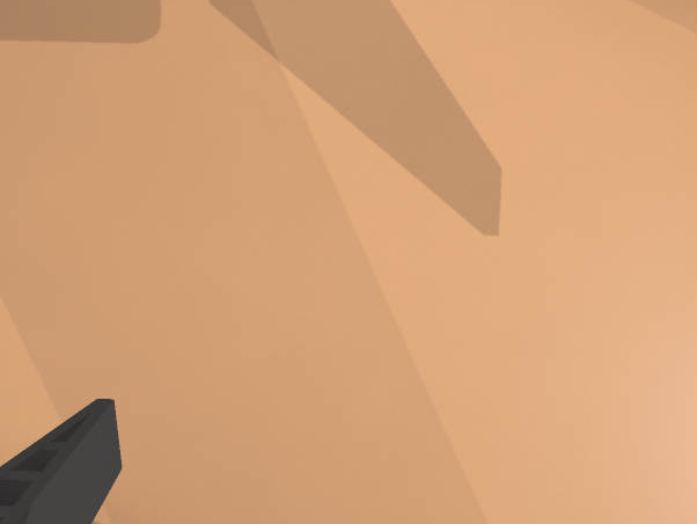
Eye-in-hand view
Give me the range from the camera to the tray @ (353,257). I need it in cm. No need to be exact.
14 centimeters, roughly.
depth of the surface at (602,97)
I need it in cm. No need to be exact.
It's roughly 13 centimeters from the lens.
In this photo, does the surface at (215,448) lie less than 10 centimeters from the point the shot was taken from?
No
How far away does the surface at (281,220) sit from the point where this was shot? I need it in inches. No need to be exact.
The camera is 6 inches from the surface at (281,220).
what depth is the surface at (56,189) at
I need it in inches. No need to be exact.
It's 6 inches away.
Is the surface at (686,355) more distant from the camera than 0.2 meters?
No
